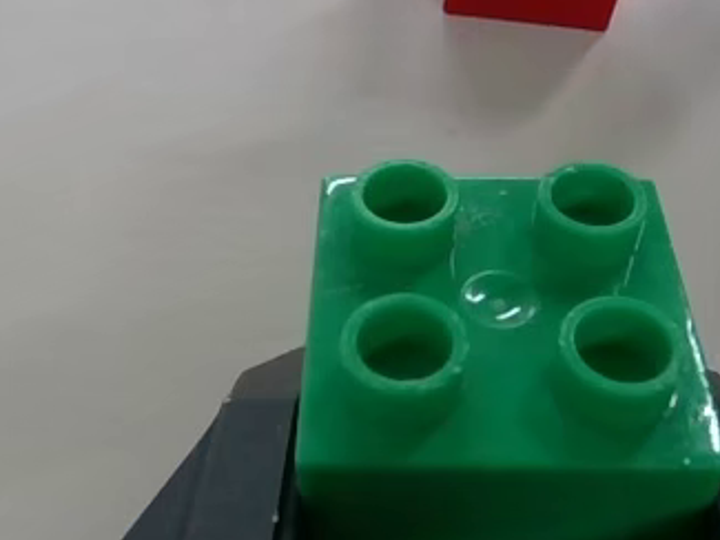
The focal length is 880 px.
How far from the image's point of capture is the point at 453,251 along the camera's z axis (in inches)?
3.19

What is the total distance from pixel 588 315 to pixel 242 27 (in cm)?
12.6

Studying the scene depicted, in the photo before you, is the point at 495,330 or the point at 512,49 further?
the point at 512,49

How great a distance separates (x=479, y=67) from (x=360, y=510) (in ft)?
0.388

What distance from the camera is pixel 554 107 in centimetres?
16.1

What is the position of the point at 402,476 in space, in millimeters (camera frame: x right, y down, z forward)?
(3, 16, 66)

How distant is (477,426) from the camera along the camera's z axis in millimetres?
67

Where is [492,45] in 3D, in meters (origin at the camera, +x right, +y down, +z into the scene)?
(0.026, -0.044, 0.174)

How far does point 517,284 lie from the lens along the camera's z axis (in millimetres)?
78

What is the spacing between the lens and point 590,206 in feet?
0.273

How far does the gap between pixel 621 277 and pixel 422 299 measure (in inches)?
0.78

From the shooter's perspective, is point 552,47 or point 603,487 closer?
point 603,487

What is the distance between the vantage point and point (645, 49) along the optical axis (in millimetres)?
172

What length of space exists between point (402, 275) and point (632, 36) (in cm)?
11.8

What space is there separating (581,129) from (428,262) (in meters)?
0.089

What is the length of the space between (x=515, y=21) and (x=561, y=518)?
0.435ft

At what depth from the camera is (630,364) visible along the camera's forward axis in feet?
0.234

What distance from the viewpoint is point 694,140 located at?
0.509 feet

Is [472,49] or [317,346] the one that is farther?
[472,49]

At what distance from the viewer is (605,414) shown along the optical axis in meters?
0.065

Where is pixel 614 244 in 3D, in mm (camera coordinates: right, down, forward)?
(22, -2, 75)
